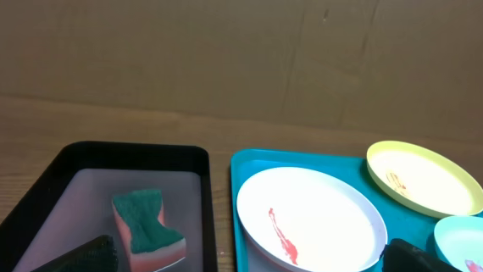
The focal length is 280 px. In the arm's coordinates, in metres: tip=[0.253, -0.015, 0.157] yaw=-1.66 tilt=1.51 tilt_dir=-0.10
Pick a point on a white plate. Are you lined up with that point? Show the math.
White plate: pixel (479, 241)
Spot straight below the gripper: below the image
Error right in the image ≈ 0.333 m
Error up in the image ≈ 0.191 m
Image right, in the arm's axes = (cos(yaw), sin(yaw)) = (cos(-1.66), sin(-1.66)) = (-0.089, -0.996)
Image up, in the arm's axes = (-sin(yaw), cos(yaw)) = (0.996, -0.089)
Move = error right × image right + error up × image up = 0.333 × (-0.089, -0.996) + 0.191 × (0.996, -0.089) = (0.161, -0.349) m
New position = tip + move = (0.253, -0.015) + (0.161, -0.349) = (0.414, -0.364) m
Distance to move = √(0.161² + (-0.349)²) = 0.384 m
Lined up (within 0.02 m)? 0.384 ≥ 0.02, so no
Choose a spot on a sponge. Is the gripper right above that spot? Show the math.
Sponge: pixel (154, 244)
Spot straight below the gripper: below the image
Error right in the image ≈ -0.069 m
Error up in the image ≈ 0.116 m
Image right, in the arm's axes = (cos(yaw), sin(yaw)) = (cos(-1.66), sin(-1.66)) = (-0.089, -0.996)
Image up, in the arm's axes = (-sin(yaw), cos(yaw)) = (0.996, -0.089)
Move = error right × image right + error up × image up = -0.069 × (-0.089, -0.996) + 0.116 × (0.996, -0.089) = (0.122, 0.058) m
New position = tip + move = (0.253, -0.015) + (0.122, 0.058) = (0.375, 0.043) m
Distance to move = √(0.122² + 0.058²) = 0.135 m
Lined up (within 0.02 m)? 0.135 ≥ 0.02, so no
